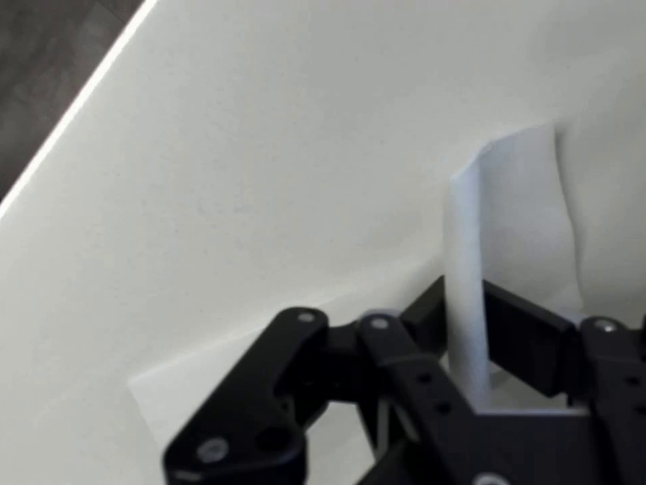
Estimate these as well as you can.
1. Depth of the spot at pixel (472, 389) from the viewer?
~13.9 centimetres
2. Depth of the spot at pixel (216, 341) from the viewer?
~19.7 centimetres
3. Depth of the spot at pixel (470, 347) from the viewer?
~13.9 centimetres
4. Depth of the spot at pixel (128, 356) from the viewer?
~20.3 centimetres
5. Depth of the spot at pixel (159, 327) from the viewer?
~19.9 centimetres
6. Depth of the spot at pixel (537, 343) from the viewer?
~12.8 centimetres
